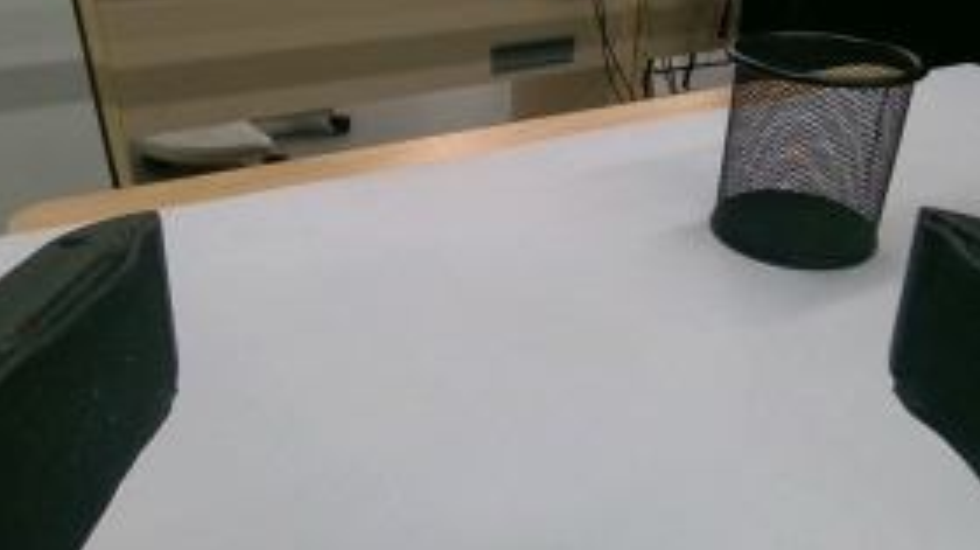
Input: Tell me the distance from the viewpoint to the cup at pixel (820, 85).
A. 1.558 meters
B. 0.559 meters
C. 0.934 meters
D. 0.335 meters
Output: D. 0.335 meters
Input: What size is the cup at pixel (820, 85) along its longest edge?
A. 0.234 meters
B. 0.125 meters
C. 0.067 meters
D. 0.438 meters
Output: B. 0.125 meters
